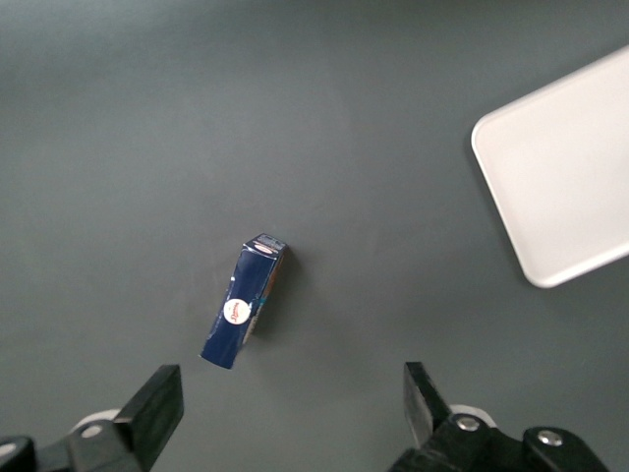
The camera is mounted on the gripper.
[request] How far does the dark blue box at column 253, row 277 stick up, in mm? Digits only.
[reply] 126
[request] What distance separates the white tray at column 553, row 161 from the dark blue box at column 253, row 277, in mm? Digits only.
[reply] 451
